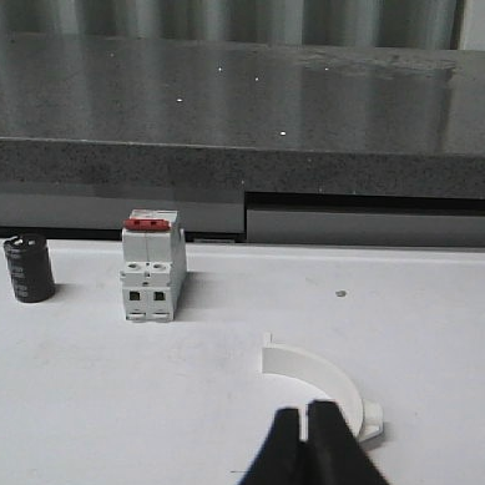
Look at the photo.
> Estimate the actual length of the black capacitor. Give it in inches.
Approximately 2.0 inches
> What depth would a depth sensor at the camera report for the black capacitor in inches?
Approximately 18.4 inches
